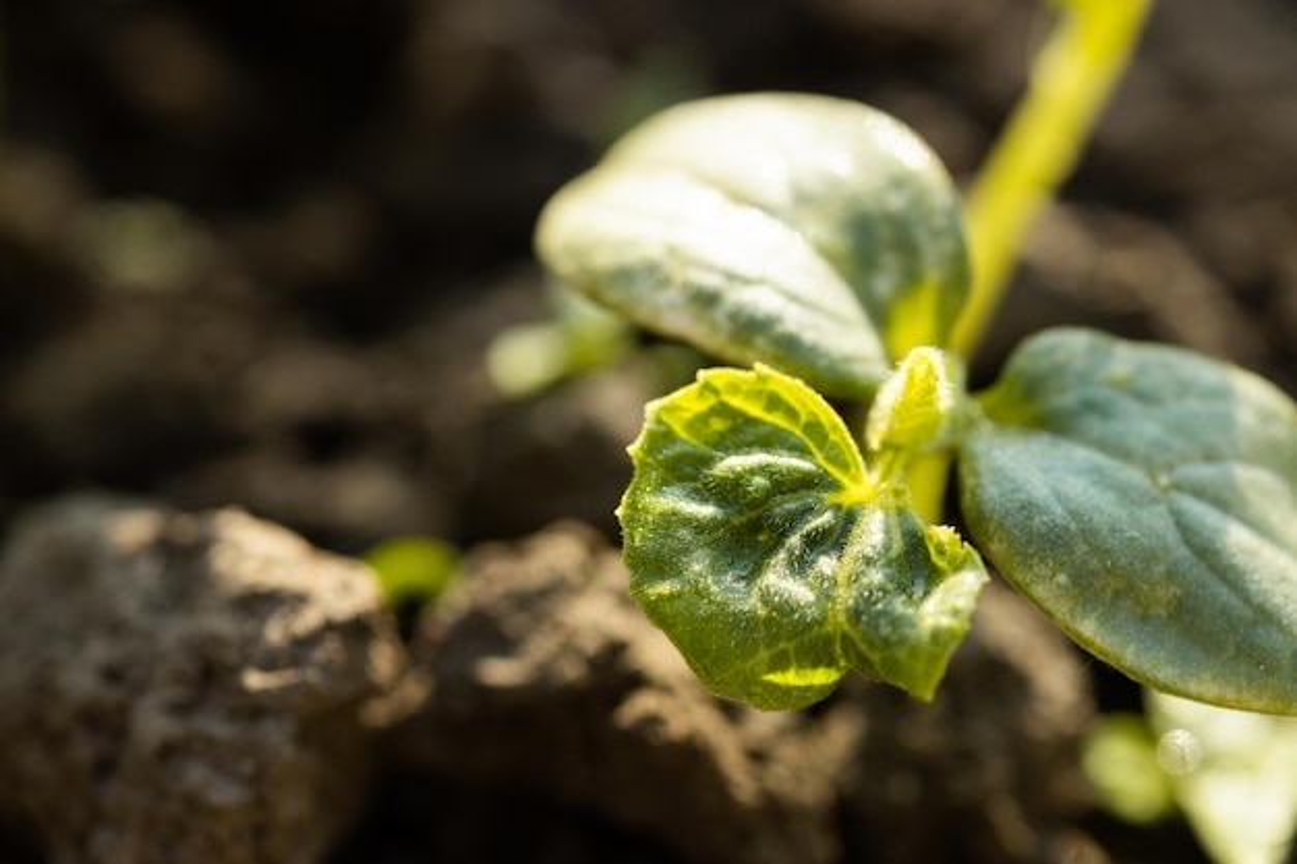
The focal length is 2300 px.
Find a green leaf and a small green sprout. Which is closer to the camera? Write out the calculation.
Green leaf: pixel (769, 235), depth ≈ 20.4 cm
Small green sprout: pixel (413, 570), depth ≈ 23.8 cm
Comparison: 20.4 < 23.8
Answer: green leaf
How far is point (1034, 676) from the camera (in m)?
0.231
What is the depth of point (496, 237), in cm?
31.7
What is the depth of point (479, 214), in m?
0.317
